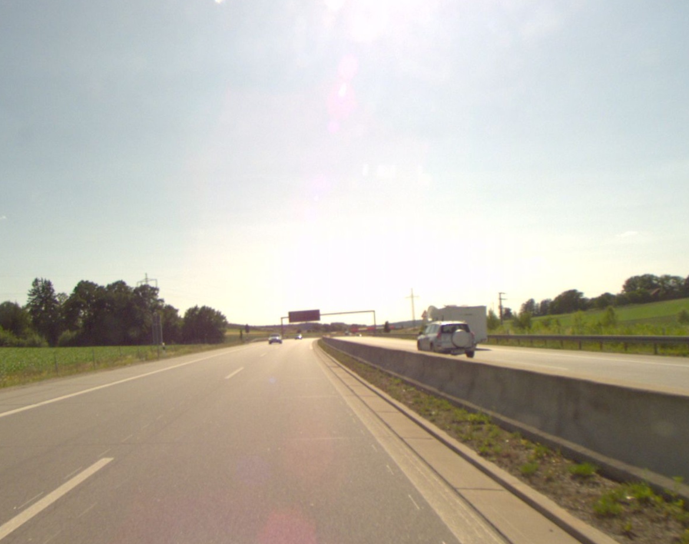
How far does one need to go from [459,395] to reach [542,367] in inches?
386

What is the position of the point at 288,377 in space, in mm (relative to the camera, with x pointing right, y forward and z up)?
(-2114, 18474, -3724)

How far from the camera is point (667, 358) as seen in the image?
860 inches

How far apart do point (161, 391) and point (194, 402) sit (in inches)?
125

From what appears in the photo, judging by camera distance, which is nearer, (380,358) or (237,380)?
(237,380)

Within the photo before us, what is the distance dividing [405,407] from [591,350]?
21.2 m

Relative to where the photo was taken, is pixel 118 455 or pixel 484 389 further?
pixel 484 389

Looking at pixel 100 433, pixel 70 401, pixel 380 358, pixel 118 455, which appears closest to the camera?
pixel 118 455

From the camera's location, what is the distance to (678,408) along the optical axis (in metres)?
9.60

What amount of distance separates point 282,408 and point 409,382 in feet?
13.2

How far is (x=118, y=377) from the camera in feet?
65.5

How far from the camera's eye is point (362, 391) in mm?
14292

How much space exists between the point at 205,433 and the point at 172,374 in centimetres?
1354

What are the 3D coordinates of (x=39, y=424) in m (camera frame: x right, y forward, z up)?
(-6.04, 9.61, -2.95)

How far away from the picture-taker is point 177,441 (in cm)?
785

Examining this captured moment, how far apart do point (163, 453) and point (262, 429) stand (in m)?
2.06

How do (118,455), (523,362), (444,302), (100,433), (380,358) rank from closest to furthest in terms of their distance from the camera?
(118,455) < (100,433) < (380,358) < (523,362) < (444,302)

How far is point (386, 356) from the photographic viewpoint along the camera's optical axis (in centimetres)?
1812

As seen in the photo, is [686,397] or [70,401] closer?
[686,397]

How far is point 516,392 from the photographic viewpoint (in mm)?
7627

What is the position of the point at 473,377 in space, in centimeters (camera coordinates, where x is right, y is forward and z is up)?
(214, 942, -185)

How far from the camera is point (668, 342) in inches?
903

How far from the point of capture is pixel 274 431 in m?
8.60
